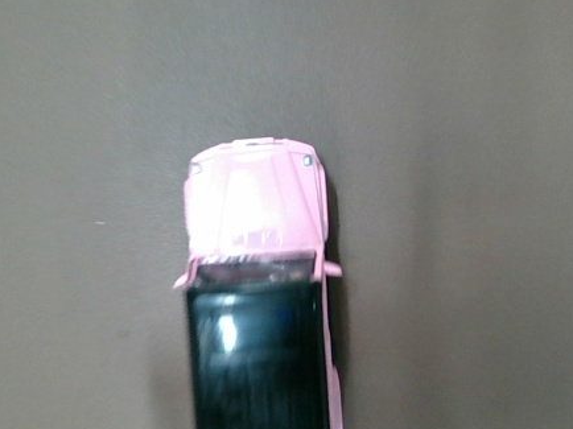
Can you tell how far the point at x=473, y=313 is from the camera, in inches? roughly 7.8 in
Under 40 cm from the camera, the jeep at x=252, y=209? yes
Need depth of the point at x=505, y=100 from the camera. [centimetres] roughly 19.7 cm
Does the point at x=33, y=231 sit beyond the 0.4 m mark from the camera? no
